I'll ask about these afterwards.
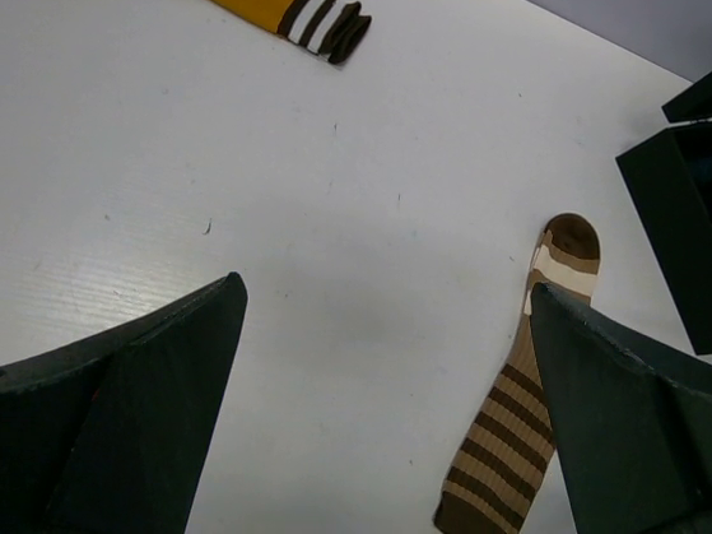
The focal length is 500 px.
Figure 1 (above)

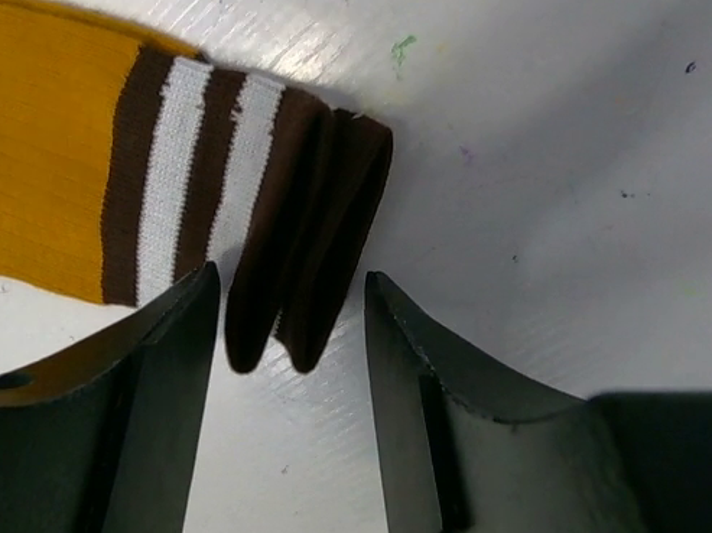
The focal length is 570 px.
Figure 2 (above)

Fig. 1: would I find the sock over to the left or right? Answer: right
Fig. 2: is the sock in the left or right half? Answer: left
